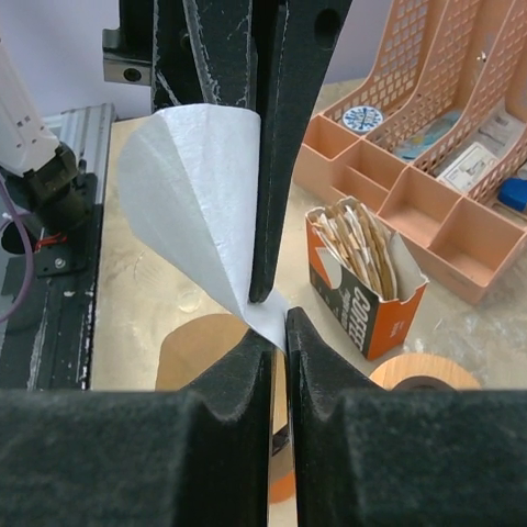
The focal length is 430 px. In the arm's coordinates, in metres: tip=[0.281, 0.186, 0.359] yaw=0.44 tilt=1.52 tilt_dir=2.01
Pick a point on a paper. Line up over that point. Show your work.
Paper: pixel (188, 165)
Going straight down, the gripper lands at: (281, 314)
Error right in the picture: about -0.018 m
Error up in the picture: about 0.009 m
Picture right, in the arm's axes = (cos(yaw), sin(yaw)) = (cos(0.44), sin(0.44)) = (0.905, 0.426)
Picture up, in the arm's axes = (-sin(yaw), cos(yaw)) = (-0.426, 0.905)
Move = error right * picture right + error up * picture up = -0.018 * (0.905, 0.426) + 0.009 * (-0.426, 0.905) = (-0.020, 0.000) m
New position = tip + move = (0.281, 0.186) + (-0.020, 0.000) = (0.261, 0.186) m
Distance to move = sqrt((-0.020)^2 + 0.000^2) = 0.02000 m
Lined up before the move (within 0.02 m)? 0.02000 >= 0.02, so no
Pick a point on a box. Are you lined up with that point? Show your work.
Box: pixel (377, 324)
Going straight down, the gripper lands at: (281, 314)
Error right in the picture: about 0.074 m
Error up in the picture: about 0.132 m, ignoring height (the point only appears below the landing spot because of the viewpoint)
Picture right, in the arm's axes = (cos(yaw), sin(yaw)) = (cos(0.44), sin(0.44)) = (0.905, 0.426)
Picture up, in the arm's axes = (-sin(yaw), cos(yaw)) = (-0.426, 0.905)
Move = error right * picture right + error up * picture up = 0.074 * (0.905, 0.426) + 0.132 * (-0.426, 0.905) = (0.011, 0.151) m
New position = tip + move = (0.281, 0.186) + (0.011, 0.151) = (0.292, 0.337) m
Distance to move = sqrt(0.011^2 + 0.151^2) = 0.151 m
Lined up (within 0.02 m)? 0.151 >= 0.02, so no
